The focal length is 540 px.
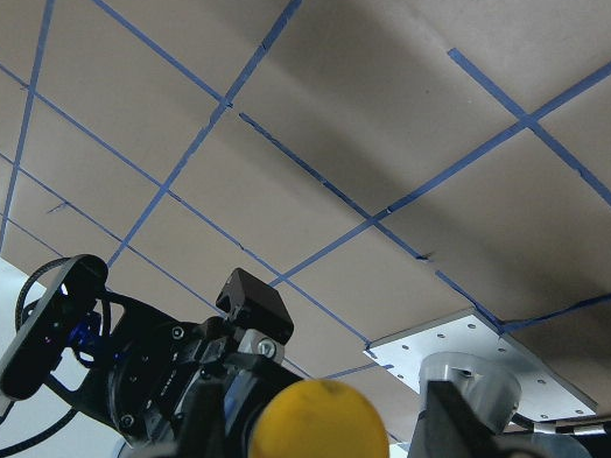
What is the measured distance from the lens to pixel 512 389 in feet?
2.67

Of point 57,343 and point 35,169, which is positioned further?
point 35,169

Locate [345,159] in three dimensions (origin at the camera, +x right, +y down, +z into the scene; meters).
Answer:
(0.047, -0.083, 0.641)

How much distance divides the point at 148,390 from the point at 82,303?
2.48 inches

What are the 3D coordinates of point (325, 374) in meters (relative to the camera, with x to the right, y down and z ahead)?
(0.041, 0.293, 1.102)

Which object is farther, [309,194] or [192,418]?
[309,194]

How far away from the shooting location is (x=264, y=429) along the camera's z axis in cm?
16.4

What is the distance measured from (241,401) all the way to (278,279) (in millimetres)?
678

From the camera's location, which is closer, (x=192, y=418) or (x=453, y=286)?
(x=192, y=418)

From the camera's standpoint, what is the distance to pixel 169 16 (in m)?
0.58

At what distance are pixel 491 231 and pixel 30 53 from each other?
64.1cm

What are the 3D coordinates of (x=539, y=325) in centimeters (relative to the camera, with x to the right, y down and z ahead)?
(30.6, 12.7, 72.7)

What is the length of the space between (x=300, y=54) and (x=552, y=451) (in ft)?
1.75

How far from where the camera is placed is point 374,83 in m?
0.55

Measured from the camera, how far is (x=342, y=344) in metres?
0.98

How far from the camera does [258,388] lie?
0.718 feet

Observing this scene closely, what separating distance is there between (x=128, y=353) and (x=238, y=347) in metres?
0.08

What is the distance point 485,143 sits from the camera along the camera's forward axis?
55.3 centimetres

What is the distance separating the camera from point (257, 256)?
87.4cm

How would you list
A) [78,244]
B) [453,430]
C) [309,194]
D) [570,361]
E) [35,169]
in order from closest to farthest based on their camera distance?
[453,430] < [309,194] < [570,361] < [35,169] < [78,244]

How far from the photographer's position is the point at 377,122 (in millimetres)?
584

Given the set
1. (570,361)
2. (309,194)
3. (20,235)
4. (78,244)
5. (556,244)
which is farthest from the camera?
(20,235)

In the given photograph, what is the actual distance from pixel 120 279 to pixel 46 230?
184 millimetres
